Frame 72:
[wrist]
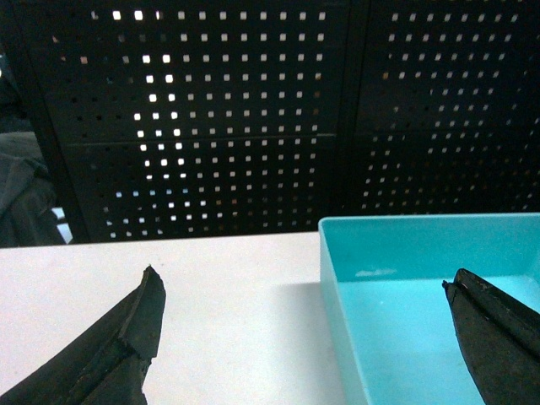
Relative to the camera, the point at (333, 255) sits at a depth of 437 mm.
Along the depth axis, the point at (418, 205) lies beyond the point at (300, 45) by 241 mm.
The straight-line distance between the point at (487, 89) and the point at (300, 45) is 430 mm.
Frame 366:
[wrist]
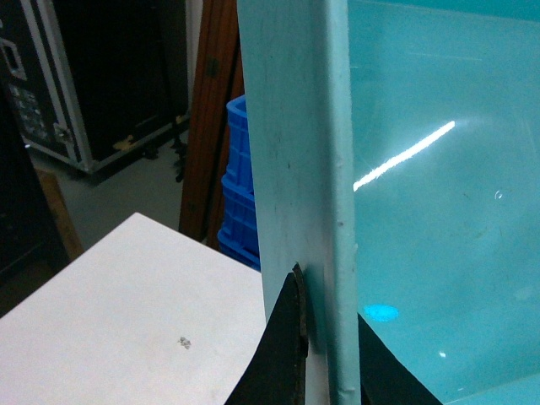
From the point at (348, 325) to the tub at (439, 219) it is 136 mm.
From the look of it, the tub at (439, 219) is 181 mm from the camera.
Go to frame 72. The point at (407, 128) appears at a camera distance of 761 mm.
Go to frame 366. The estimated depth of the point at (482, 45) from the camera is 186 mm.
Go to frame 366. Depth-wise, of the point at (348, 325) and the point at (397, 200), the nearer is the point at (348, 325).
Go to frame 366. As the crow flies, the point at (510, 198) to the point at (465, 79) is 73 mm.
